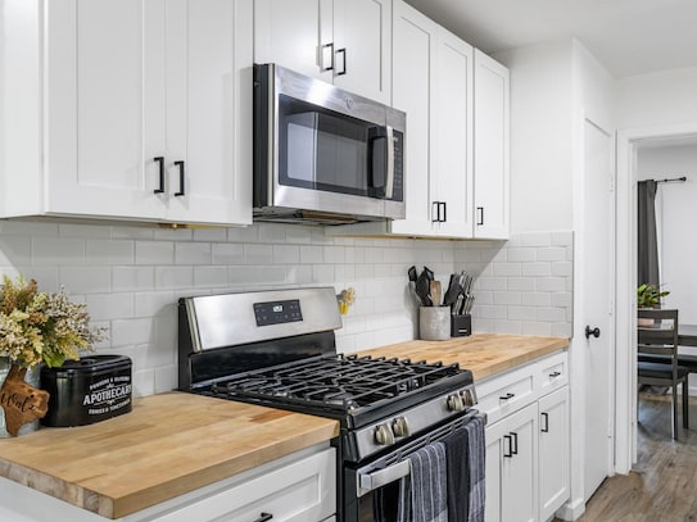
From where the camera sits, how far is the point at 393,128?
7.74 ft

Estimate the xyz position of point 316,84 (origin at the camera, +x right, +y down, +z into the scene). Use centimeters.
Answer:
(-10, -56, 198)

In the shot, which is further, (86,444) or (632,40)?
(632,40)

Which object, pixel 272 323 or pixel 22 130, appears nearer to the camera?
pixel 22 130

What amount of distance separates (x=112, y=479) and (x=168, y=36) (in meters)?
1.07

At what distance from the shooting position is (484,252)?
352cm

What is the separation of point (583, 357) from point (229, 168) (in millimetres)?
2370

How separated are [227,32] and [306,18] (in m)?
0.37

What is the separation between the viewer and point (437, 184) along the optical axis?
278 cm

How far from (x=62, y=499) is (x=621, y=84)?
3870 mm

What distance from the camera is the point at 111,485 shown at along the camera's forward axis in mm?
1129

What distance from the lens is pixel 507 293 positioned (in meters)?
3.44

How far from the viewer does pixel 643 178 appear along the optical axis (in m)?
6.53

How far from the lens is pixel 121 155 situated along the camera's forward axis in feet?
4.89

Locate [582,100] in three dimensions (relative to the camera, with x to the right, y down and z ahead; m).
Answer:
(1.23, -0.84, 3.36)

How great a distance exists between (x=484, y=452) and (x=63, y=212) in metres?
1.55

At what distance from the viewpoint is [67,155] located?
1.38 meters

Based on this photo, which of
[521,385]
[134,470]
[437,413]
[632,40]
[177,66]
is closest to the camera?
[134,470]

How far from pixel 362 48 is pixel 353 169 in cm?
49

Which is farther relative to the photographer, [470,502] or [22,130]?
[470,502]

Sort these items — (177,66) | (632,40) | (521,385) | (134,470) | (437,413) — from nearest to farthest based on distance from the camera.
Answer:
(134,470)
(177,66)
(437,413)
(521,385)
(632,40)

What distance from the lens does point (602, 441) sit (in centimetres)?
377

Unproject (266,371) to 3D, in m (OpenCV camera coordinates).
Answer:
(-0.28, 0.38, 2.18)
